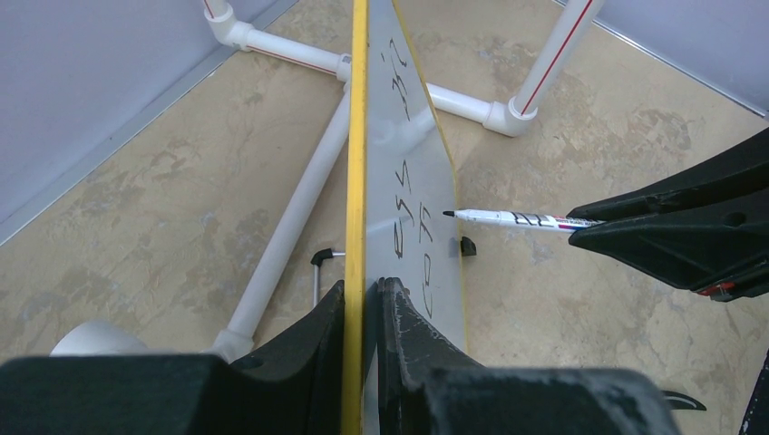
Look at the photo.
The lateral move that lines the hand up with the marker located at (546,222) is 10.6 centimeters to the right.
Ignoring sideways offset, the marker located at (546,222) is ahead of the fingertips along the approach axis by 8.1 centimeters.
